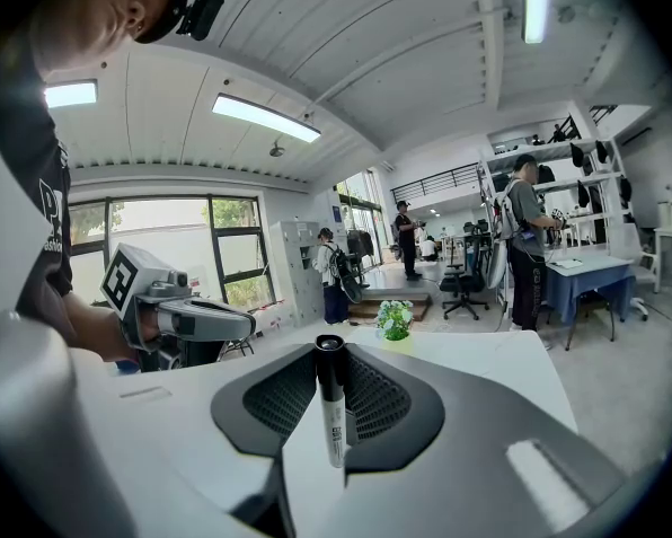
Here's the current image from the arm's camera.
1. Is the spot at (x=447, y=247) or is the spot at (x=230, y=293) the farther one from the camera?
the spot at (x=447, y=247)
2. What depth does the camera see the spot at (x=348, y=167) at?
2.98 m
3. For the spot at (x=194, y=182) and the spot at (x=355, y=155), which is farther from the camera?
the spot at (x=355, y=155)
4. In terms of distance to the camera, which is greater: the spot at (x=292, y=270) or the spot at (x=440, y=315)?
the spot at (x=292, y=270)
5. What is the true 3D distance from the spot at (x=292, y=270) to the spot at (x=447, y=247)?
4.74 m
